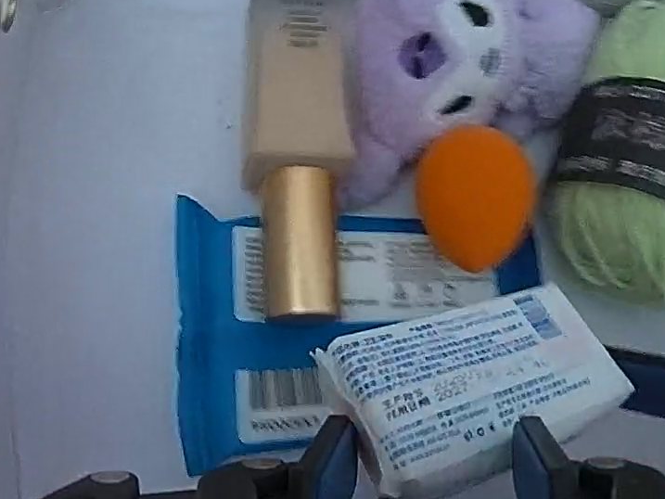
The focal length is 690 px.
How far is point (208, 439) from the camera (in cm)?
19.0
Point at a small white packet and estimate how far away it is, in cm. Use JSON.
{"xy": [436, 391], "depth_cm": 15.5}
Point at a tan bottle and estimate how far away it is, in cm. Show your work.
Position in the image: (297, 135)
Edges: (245, 150), (355, 153)
Size in the image = √((355 - 245)² + (153 - 150)²) = 110 px
Physical size ≈ 3.2 cm
Distance from the camera = focal length · physical size / size in the image = 690 · 3.2 / 110 = 20.1 cm
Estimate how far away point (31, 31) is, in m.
0.191
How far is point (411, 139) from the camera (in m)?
0.222
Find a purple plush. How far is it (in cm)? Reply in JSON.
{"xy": [462, 39], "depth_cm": 21.2}
